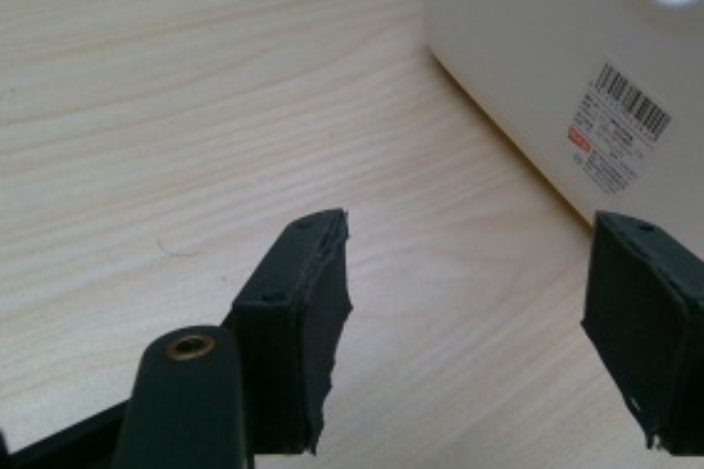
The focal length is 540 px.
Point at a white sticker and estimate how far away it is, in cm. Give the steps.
Location: (618, 124)
Edges: (579, 108), (651, 156)
Size in pixels = √((651 − 579)² + (156 − 108)²) = 87 px
Real size ≈ 2.6 cm
Distance from the camera = focal length × real size / size in pixels = 540 × 2.6 / 87 = 16.1 cm
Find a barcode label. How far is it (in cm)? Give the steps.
Location: (616, 85)
Edges: (602, 72), (663, 130)
Size in pixels = √((663 − 602)² + (130 − 72)²) = 84 px
Real size ≈ 2.3 cm
Distance from the camera = focal length × real size / size in pixels = 540 × 2.3 / 84 = 14.8 cm
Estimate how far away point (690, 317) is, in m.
0.072
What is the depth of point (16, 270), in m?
0.158
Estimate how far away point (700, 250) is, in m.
0.161
